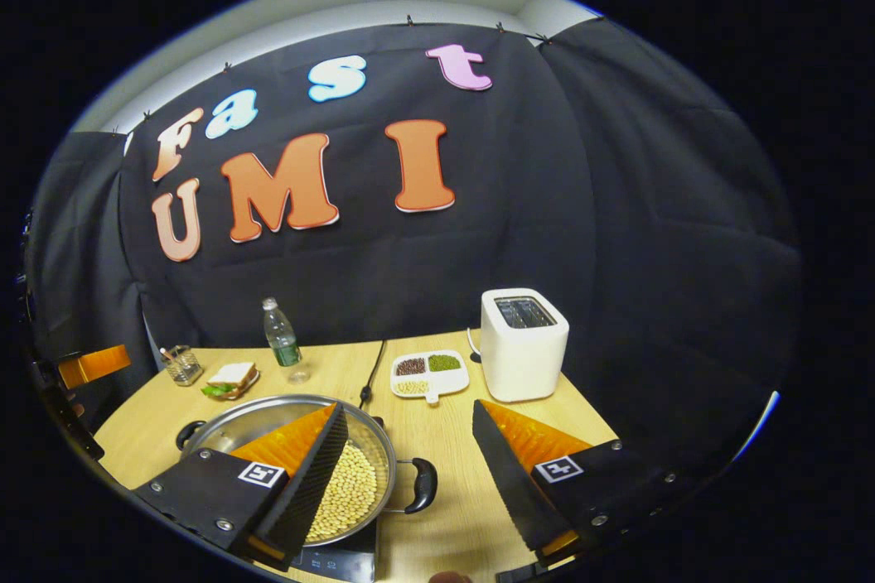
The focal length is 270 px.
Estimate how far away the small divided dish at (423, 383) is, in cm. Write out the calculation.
Actual size ≈ 16.2 cm
Edges: (390, 382), (468, 372)
Size in pixels = √((468 − 390)² + (382 − 372)²) = 79 px
Distance = focal length × actual size / size in pixels = 270 × 16.2 / 79 = 55.4 cm
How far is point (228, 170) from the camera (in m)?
0.616
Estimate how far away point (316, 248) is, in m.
0.715
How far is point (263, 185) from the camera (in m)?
0.644
